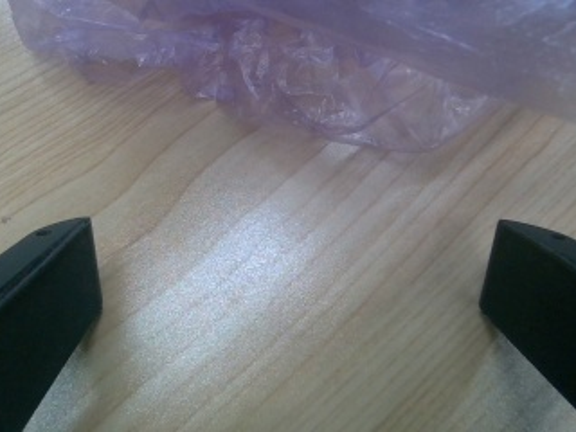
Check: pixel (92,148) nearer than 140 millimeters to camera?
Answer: Yes.
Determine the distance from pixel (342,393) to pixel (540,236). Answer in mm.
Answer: Around 52 millimeters.
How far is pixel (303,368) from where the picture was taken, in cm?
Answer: Around 9.2 centimeters.
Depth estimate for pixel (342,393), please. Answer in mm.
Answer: Around 90 millimeters.
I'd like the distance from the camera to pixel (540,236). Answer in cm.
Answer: Around 7.9 centimeters.
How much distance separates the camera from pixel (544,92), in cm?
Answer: Around 13.0 centimeters.
